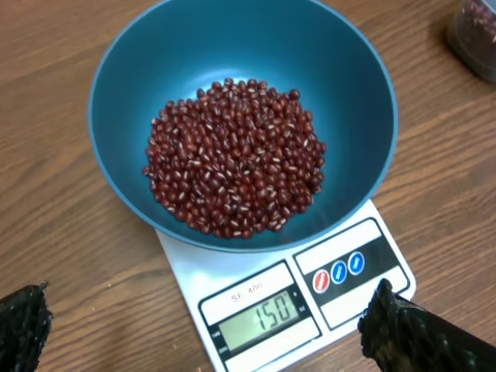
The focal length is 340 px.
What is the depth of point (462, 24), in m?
0.29
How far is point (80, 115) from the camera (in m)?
0.30
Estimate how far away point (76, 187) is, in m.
0.27
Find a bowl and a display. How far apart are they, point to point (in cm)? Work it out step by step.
Bowl: at (198, 41), depth ≈ 23.6 cm
Display: at (268, 315), depth ≈ 22.5 cm
Offset in the image plane ≈ 19.5 cm
Depth offset = 23.6 - 22.5 = 1.1 cm
Distance = √(offset in the image plane² + depth offset²) = √(19.5² + 1.1²) = 19.5 cm
